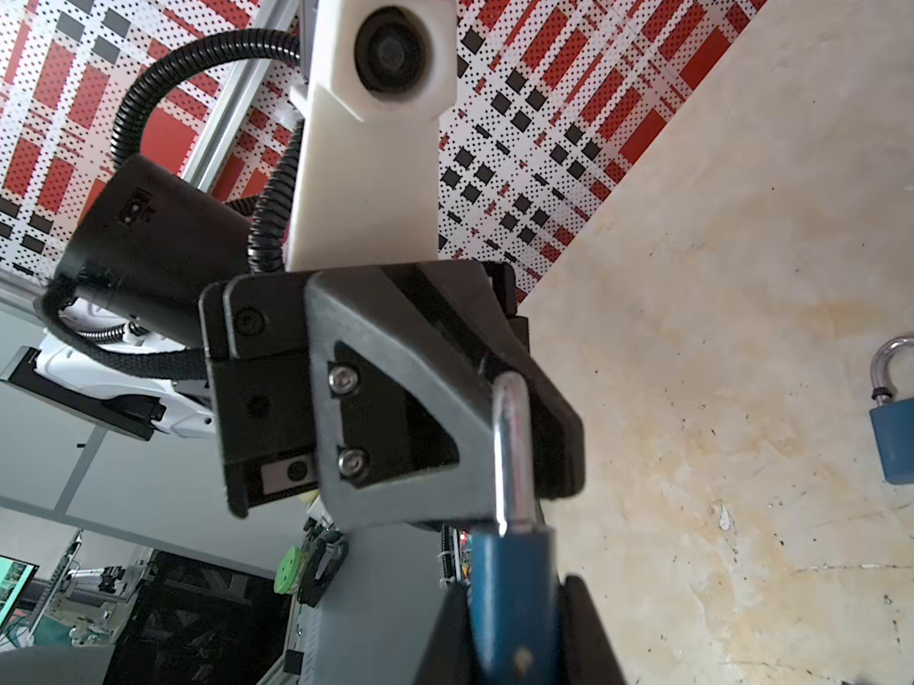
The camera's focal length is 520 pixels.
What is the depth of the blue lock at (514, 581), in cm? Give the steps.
Real span ~ 1.3 cm
Endpoints: (470, 581), (558, 581)
Span in the image = 558 - 470 = 88 px
Depth = focal length * real span / span in the image = 520 * 1.3 / 88 = 7.7 cm
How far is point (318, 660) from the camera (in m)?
0.732
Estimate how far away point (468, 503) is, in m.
0.102
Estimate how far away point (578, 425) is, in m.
0.100
